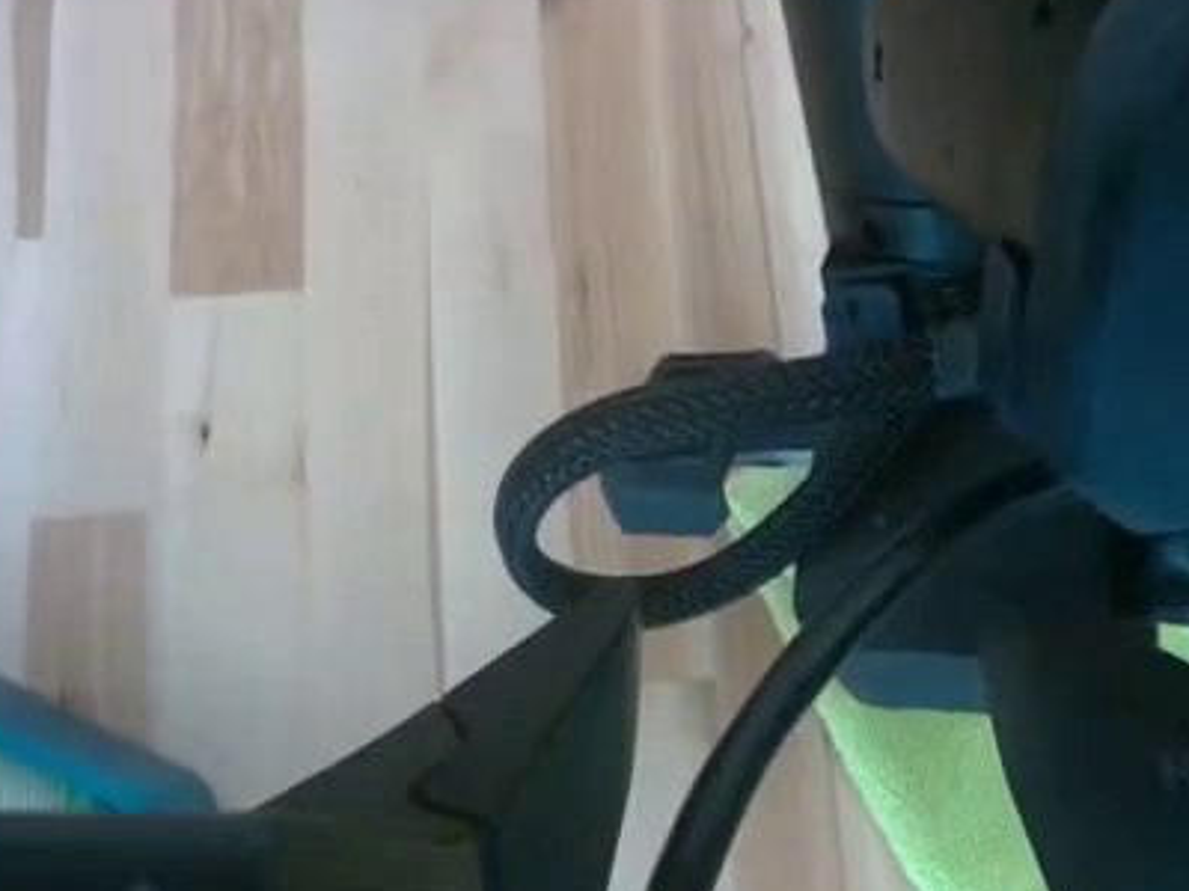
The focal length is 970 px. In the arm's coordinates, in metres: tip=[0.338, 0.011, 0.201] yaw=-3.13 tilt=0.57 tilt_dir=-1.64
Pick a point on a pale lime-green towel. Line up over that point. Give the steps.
Pale lime-green towel: at (917, 755)
Going straight down, the gripper lands at: (720, 643)
Error right in the image ≈ 0.063 m
Error up in the image ≈ -0.036 m
Image right, in the arm's axes = (cos(yaw), sin(yaw)) = (cos(-3.13), sin(-3.13)) = (-1.000, -0.012)
Image up, in the arm's axes = (-sin(yaw), cos(yaw)) = (0.012, -1.000)
Move = error right * image right + error up * image up = 0.063 * (-1.000, -0.012) + (-0.036) * (0.012, -1.000) = (-0.063, 0.035) m
Goal = tip + move = (0.338, 0.011) + (-0.063, 0.035) = (0.275, 0.046) m
Distance to move = sqrt((-0.063)^2 + 0.035^2) = 0.072 m
Lined up already (within 0.02 m)? 0.072 >= 0.02, so no
